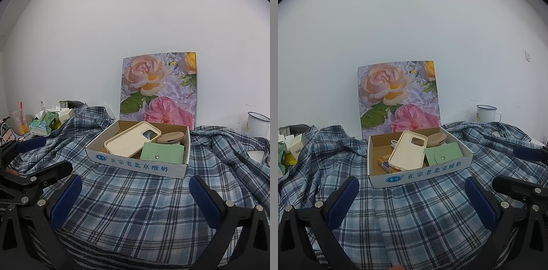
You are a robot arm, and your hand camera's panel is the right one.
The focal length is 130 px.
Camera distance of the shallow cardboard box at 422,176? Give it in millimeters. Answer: Looks like 253 millimeters.
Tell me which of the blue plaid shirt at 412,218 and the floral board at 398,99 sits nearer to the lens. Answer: Going with the blue plaid shirt.
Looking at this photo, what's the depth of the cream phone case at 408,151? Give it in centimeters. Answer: 30.3 centimeters, roughly.
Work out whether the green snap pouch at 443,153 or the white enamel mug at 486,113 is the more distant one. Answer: That's the white enamel mug.
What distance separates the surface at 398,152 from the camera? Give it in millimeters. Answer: The depth is 291 millimeters.
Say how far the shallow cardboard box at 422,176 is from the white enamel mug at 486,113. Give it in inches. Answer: It comes to 17.2 inches.
